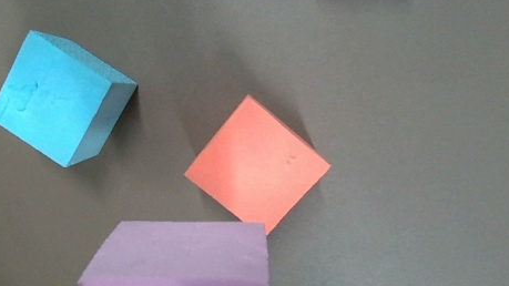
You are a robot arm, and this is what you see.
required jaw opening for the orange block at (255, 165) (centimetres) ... 6.1
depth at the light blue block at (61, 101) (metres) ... 0.259
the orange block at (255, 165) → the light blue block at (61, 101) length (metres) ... 0.123
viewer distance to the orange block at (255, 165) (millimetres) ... 250
